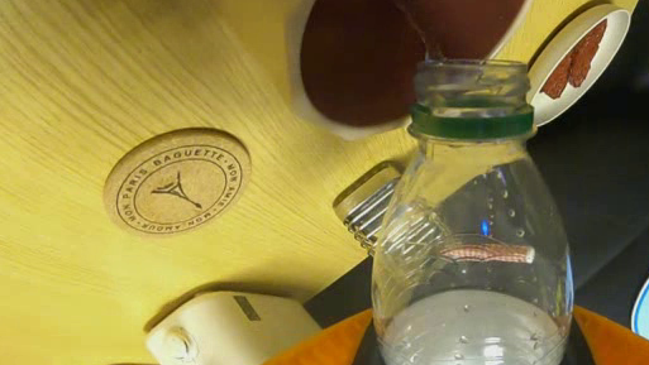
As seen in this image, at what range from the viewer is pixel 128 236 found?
0.254 metres

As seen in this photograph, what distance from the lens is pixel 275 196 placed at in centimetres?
32.4

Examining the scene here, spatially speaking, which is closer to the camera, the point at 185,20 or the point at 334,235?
the point at 185,20

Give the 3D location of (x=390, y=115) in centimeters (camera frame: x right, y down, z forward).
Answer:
(1.9, -2.2, 11.7)

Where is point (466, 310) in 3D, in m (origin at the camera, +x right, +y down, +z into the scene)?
(0.033, 0.038, 0.096)

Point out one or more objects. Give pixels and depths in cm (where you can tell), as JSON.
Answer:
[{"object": "round cork coaster", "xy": [176, 181], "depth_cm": 24.5}, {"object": "small white dish", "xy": [580, 61], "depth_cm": 41.4}, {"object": "clear plastic bottle", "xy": [471, 262]}, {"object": "yellow wooden table", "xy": [36, 48]}]

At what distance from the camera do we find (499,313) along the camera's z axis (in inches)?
3.67

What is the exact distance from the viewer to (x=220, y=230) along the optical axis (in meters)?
0.313

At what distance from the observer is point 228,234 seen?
32.1 centimetres

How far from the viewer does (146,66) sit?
0.178 m

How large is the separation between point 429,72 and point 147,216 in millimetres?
220

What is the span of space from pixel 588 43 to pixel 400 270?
457 millimetres

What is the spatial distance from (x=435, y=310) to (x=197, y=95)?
0.172m

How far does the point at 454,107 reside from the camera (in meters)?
0.089

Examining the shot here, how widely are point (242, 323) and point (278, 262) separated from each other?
90 mm

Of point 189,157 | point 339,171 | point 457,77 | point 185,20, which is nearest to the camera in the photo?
point 457,77

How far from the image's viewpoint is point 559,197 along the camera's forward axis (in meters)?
0.560

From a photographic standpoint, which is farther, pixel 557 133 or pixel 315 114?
pixel 557 133
